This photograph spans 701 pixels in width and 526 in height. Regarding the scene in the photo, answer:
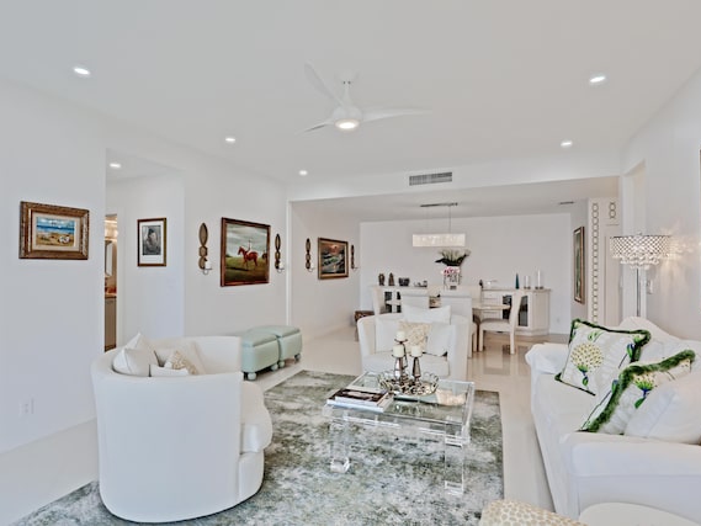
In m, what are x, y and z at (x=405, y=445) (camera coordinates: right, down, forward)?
(0.40, 1.31, 3.01)

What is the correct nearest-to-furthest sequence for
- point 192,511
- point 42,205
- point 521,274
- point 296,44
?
point 192,511 → point 296,44 → point 42,205 → point 521,274

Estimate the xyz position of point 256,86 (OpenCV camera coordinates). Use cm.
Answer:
(-70, -131, 304)

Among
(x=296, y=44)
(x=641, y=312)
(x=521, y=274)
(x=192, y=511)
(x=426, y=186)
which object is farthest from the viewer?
(x=521, y=274)

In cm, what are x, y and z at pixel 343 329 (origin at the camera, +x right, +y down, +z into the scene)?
(-16, 135, 845)

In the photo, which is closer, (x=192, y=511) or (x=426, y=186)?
(x=192, y=511)

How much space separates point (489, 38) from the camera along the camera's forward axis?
2.44 m

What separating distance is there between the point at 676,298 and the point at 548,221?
5.17 m

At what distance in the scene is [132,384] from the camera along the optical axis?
6.53 feet

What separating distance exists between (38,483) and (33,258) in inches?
62.3

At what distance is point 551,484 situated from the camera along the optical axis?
229 centimetres

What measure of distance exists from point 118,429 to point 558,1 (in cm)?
306

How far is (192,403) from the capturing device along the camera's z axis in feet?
6.66

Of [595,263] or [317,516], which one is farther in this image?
[595,263]

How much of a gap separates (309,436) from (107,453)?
143cm

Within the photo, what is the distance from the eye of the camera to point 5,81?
2861mm

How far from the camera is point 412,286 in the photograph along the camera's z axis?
8.62 meters

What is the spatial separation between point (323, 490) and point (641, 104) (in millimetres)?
3760

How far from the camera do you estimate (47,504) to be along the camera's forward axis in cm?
219

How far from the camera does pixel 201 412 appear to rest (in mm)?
2045

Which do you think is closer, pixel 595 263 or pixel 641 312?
pixel 641 312

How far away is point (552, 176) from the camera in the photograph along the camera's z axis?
508 cm

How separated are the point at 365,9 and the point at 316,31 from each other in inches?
13.1
